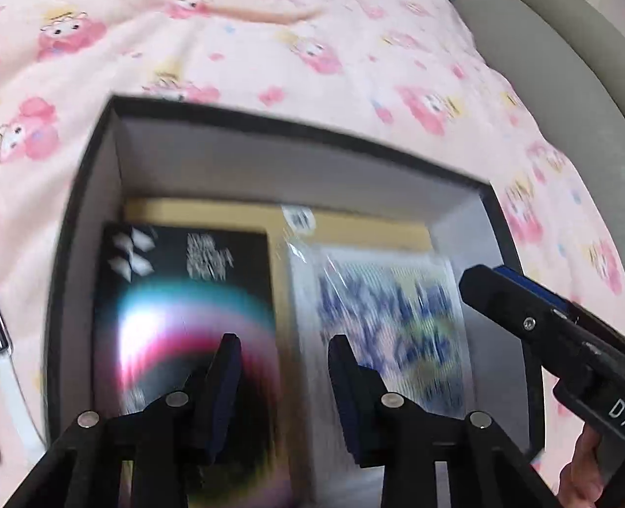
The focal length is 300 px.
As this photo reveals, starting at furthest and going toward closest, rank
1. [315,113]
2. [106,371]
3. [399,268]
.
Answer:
[315,113] > [399,268] > [106,371]

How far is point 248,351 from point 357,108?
1.025ft

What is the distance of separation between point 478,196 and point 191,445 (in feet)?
0.928

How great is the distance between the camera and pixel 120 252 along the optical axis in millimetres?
144

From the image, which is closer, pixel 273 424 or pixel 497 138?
pixel 273 424

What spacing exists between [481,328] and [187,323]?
0.783ft

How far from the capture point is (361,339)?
19.9 cm

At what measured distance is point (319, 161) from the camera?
0.629ft

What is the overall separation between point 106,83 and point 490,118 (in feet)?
1.893

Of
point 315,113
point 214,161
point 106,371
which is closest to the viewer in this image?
point 106,371

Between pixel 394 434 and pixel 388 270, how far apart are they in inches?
6.82

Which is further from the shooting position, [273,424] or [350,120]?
[350,120]

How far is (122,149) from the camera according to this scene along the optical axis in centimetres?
14.8

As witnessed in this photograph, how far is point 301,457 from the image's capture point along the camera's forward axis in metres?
0.162

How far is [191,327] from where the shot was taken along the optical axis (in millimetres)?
148

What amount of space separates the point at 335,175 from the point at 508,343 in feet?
0.656

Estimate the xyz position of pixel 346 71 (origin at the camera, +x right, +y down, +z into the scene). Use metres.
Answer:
(0.055, -0.259, 0.373)

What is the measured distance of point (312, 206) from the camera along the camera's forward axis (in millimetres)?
237

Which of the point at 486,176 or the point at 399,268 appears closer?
the point at 399,268

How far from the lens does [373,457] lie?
66mm

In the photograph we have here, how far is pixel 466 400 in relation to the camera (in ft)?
0.734

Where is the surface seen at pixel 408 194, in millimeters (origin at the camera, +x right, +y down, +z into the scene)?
(78, -48, 234)

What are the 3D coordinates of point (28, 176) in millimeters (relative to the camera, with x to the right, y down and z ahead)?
(-220, -67, 153)
